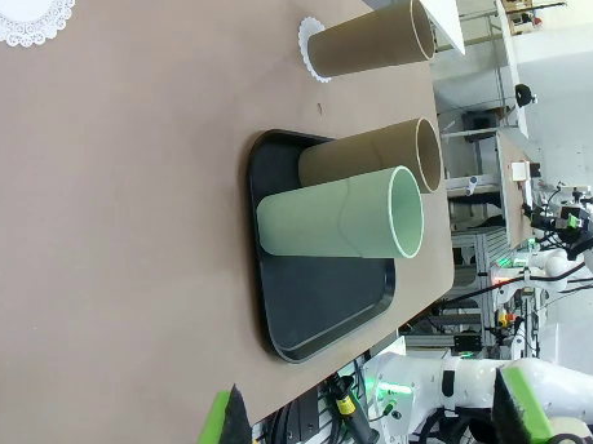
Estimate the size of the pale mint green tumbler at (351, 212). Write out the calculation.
True size ~ 17.0 cm
Edge pixels: (257, 212), (423, 212)
Size in the image = 423 - 257 = 166 px
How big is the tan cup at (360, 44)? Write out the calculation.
True size ~ 16.7 cm
Edge pixels: (309, 57), (429, 27)
Size in the image = sqrt((429 - 309)**2 + (57 - 27)**2) = 124 px
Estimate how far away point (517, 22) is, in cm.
427.8
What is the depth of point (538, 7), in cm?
399.5
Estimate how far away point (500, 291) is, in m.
2.476
